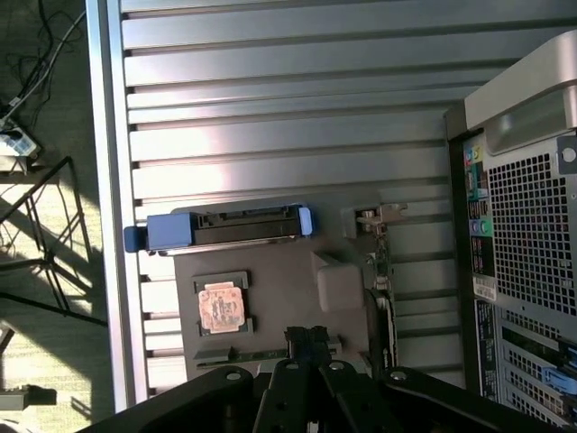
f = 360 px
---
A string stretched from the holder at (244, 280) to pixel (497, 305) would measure 23 cm.
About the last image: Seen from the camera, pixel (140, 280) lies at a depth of 37 cm.
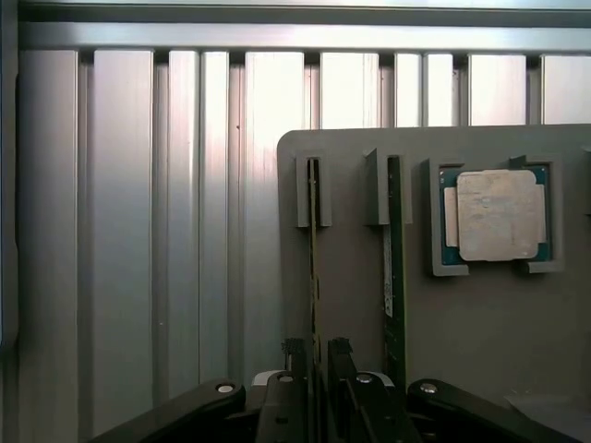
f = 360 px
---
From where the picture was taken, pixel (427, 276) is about 18 cm away.
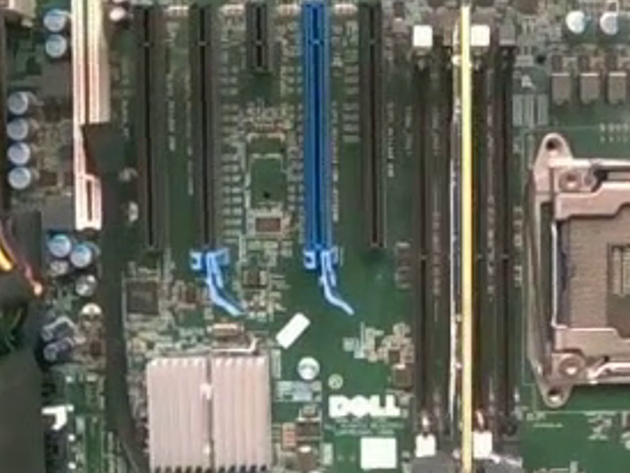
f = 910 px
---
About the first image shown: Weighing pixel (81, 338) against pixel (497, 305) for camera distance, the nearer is pixel (497, 305).
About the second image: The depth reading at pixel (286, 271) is 19 cm.
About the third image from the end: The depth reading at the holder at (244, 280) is 35 cm.
